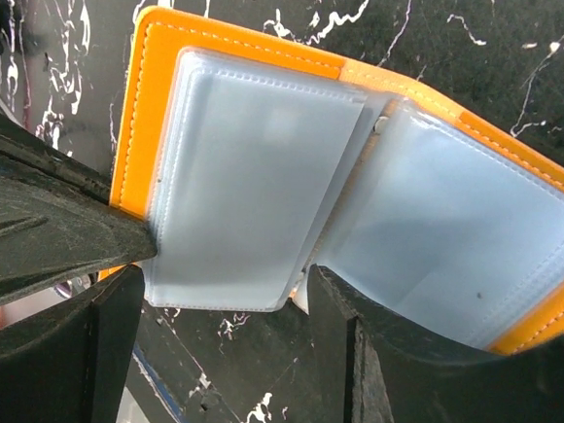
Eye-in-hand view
**Question:** Which is closest to the camera between the spot at (19, 179) and the spot at (260, 269)?
**Answer:** The spot at (19, 179).

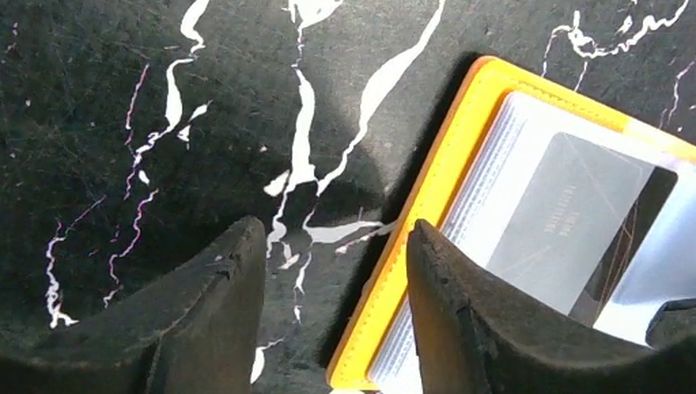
**Question:** Which is closest to the camera between the spot at (664, 174) and the spot at (511, 78)?
**Answer:** The spot at (511, 78).

